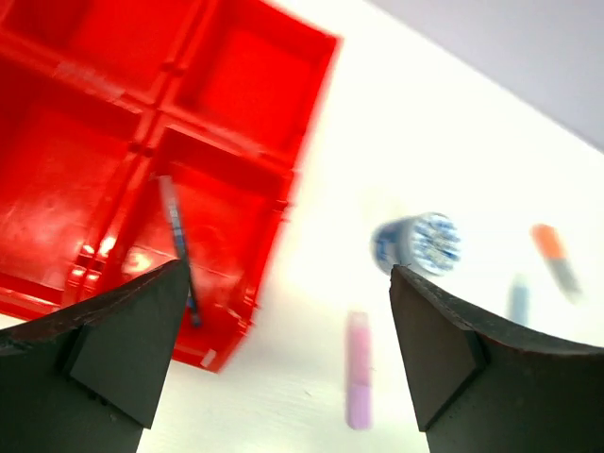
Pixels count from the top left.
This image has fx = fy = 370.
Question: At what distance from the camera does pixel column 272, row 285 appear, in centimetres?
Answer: 37.2 centimetres

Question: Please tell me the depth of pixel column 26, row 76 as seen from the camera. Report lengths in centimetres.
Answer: 26.0 centimetres

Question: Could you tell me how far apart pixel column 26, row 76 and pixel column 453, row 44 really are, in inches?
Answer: 18.4 inches

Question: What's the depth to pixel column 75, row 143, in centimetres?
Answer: 32.5 centimetres

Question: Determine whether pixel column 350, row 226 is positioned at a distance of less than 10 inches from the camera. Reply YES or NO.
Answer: NO

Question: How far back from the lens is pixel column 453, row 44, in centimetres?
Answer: 47.8 centimetres

